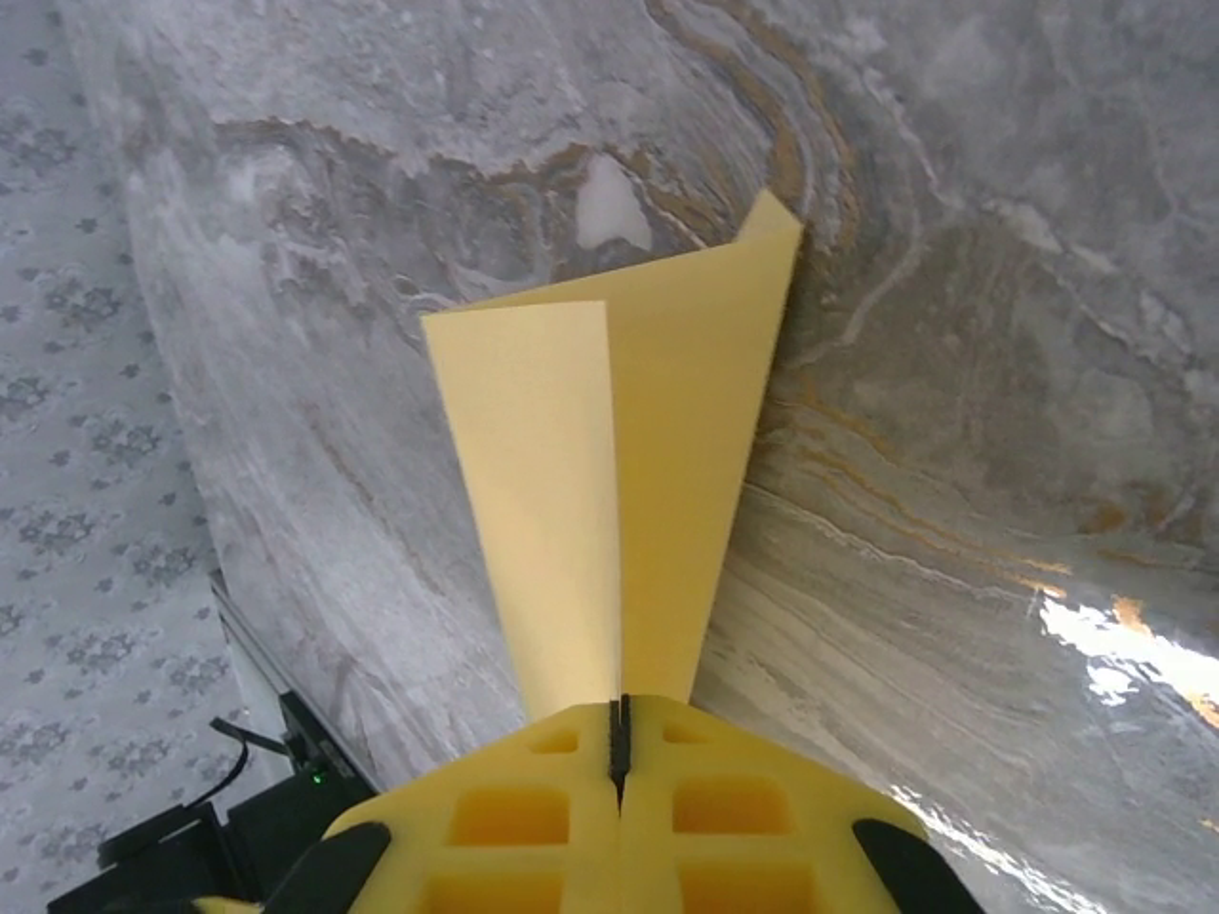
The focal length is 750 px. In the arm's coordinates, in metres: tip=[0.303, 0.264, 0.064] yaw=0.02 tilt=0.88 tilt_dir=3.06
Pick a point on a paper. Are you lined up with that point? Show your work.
Paper: at (667, 351)
Going straight down, the gripper lands at: (856, 593)
Error right in the image ≈ -0.023 m
Error up in the image ≈ 0.040 m
Image right, in the arm's axes = (cos(yaw), sin(yaw)) = (cos(0.02), sin(0.02)) = (1.000, 0.020)
Image up, in the arm's axes = (-sin(yaw), cos(yaw)) = (-0.020, 1.000)
Move = error right · image right + error up · image up = -0.023 · (1.000, 0.020) + 0.040 · (-0.020, 1.000) = (-0.024, 0.040) m
Goal = tip + move = (0.303, 0.264) + (-0.024, 0.040) = (0.279, 0.304) m
Length of the move = √((-0.024)² + 0.040²) = 0.047 m
Lined up (within 0.02 m)? 0.047 ≥ 0.02, so no
